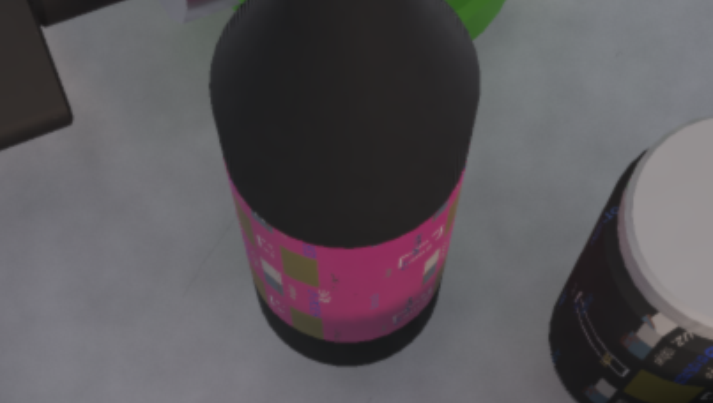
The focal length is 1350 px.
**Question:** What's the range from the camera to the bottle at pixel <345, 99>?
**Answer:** about 336 millimetres

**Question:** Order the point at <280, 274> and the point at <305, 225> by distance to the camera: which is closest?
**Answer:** the point at <305, 225>

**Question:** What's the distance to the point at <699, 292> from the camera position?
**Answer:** about 392 millimetres

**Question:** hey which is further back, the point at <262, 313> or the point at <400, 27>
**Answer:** the point at <262, 313>

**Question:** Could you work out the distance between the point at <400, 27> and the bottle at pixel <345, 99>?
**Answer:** about 23 millimetres

